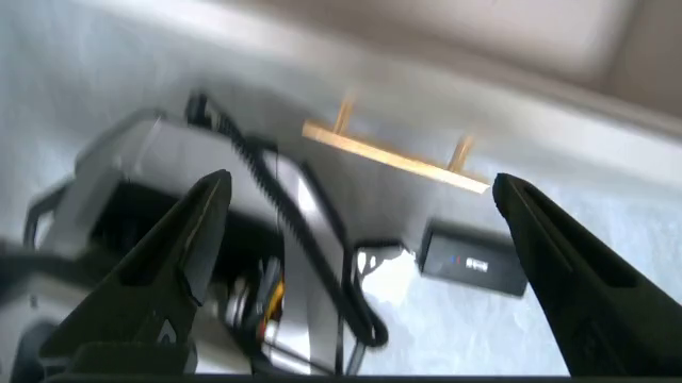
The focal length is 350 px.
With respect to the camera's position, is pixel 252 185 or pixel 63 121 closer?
pixel 252 185

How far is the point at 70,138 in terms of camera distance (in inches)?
32.75

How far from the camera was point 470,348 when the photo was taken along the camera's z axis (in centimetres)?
83.5

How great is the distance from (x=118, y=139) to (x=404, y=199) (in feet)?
1.78

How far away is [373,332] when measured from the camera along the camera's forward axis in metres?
0.58

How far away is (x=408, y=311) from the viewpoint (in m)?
0.84

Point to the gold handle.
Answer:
[394, 157]

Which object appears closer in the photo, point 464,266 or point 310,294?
point 310,294

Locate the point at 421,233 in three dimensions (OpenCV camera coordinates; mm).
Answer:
(183, 99, 772)

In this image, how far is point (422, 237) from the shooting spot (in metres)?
0.77

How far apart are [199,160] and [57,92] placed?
1.763ft

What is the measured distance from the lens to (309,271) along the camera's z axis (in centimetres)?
55.8

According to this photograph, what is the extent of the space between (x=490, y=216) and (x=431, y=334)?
1.100 feet

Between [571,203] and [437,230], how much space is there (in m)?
0.27

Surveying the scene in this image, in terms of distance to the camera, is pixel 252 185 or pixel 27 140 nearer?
pixel 252 185

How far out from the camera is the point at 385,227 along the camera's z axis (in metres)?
0.78

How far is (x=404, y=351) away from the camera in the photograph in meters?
0.87

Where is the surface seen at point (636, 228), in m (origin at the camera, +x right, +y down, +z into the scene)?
(0.594, 0.079, 0.685)
